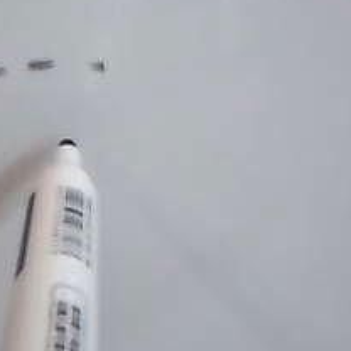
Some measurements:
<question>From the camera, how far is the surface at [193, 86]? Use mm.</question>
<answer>Estimated at 271 millimetres.</answer>
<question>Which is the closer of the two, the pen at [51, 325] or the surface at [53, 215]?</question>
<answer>The pen at [51, 325] is in front.</answer>
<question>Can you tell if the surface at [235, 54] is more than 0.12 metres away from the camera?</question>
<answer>Yes.</answer>
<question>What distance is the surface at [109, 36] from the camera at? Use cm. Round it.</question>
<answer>It's 27 centimetres away.</answer>
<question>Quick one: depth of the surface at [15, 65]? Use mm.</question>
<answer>It's roughly 259 millimetres from the lens.</answer>
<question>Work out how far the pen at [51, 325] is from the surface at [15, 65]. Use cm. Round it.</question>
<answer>About 16 centimetres.</answer>
